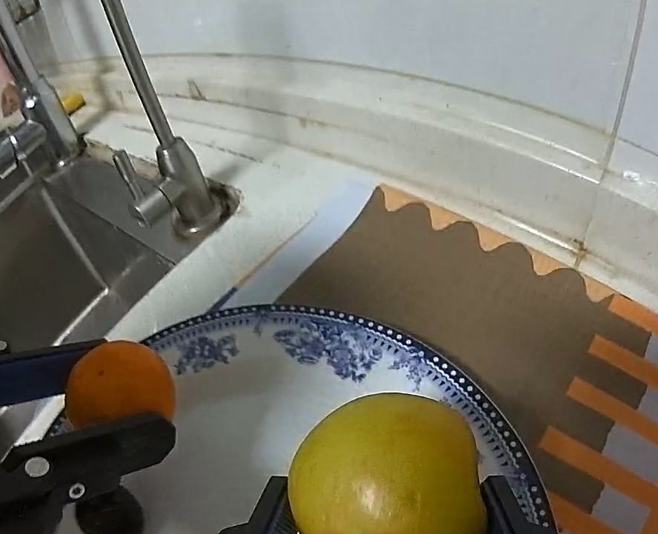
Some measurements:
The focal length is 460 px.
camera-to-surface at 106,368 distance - 5.2 inches
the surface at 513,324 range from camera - 7.1 inches
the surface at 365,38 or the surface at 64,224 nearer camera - the surface at 365,38
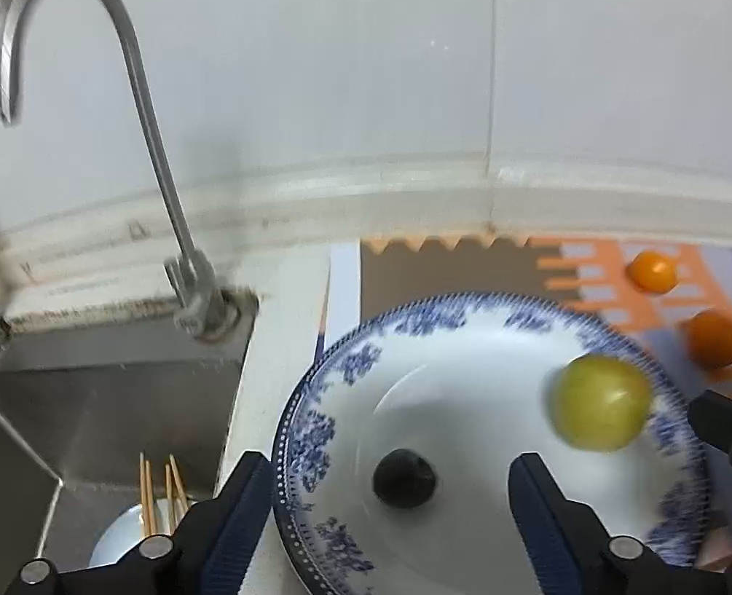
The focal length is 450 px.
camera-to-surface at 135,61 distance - 7.8 inches
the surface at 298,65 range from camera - 11.6 inches
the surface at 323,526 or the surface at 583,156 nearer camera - the surface at 323,526
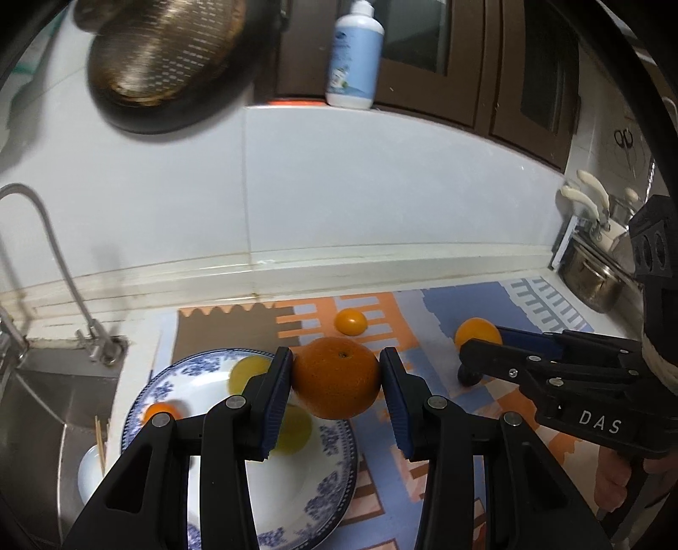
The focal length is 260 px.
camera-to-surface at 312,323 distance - 12.5 inches
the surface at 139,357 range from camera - 9.6 inches
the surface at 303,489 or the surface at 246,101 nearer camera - the surface at 303,489
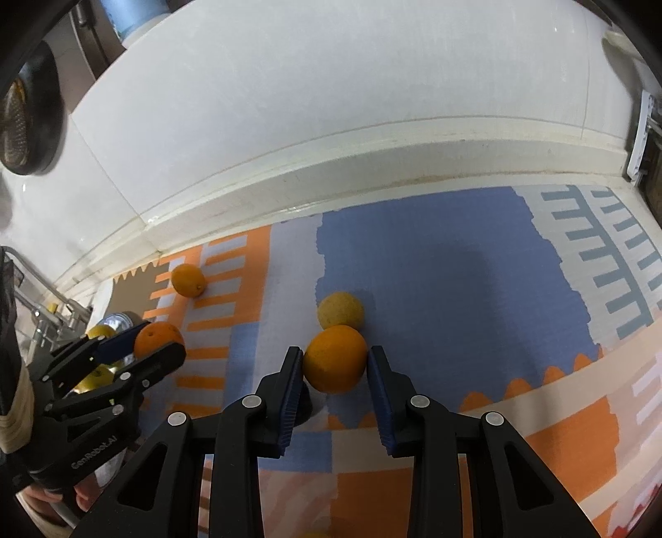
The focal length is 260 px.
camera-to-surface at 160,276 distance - 10.0 inches
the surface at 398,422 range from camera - 2.8 inches
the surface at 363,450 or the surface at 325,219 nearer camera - the surface at 363,450
